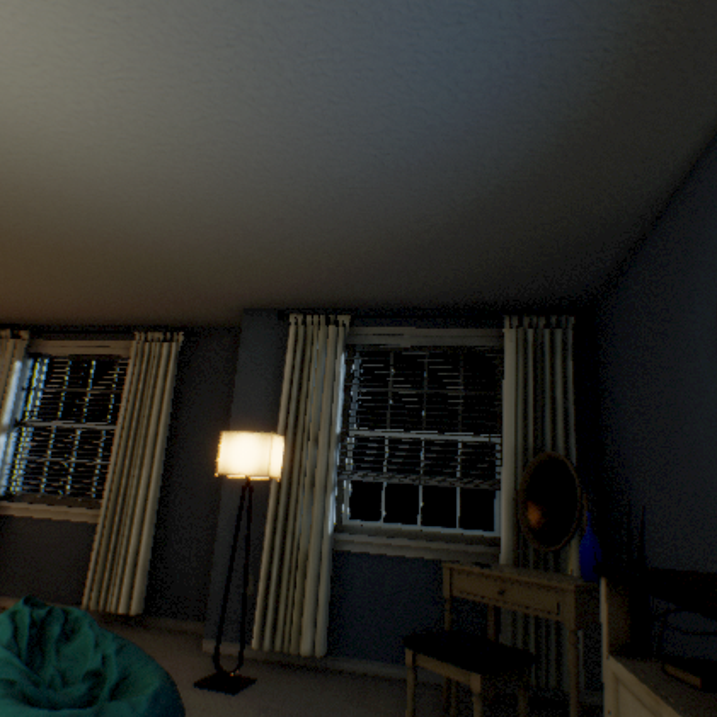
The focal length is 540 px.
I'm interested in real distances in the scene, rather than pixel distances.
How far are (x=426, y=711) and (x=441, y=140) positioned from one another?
2.85 meters

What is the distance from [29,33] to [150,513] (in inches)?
133

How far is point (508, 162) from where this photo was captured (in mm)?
2371

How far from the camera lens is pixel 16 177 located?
270 centimetres

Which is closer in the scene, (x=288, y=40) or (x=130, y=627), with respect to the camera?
(x=288, y=40)

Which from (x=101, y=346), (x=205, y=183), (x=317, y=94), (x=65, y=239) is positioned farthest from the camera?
(x=101, y=346)

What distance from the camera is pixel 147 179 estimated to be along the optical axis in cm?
265

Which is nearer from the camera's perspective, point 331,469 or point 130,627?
point 331,469

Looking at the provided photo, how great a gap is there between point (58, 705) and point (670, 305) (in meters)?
2.90

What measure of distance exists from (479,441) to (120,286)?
2.87m

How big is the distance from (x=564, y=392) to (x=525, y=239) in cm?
114

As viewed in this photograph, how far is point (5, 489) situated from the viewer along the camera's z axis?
15.6 ft

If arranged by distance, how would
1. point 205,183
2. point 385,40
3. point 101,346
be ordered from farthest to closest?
point 101,346 → point 205,183 → point 385,40

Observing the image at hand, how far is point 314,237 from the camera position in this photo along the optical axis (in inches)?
123

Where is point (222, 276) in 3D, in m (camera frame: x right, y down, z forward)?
(-0.94, -0.55, 3.73)

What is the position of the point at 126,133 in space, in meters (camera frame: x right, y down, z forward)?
(-0.99, -0.95, 2.32)

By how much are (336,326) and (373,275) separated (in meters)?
0.71

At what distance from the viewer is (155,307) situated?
14.5 feet

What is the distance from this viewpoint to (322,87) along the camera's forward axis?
6.61 ft

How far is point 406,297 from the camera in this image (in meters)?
3.87

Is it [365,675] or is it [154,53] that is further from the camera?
[365,675]

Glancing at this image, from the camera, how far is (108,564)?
4141 mm

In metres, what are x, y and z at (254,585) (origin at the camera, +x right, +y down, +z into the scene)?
(-0.73, 1.58, 3.70)
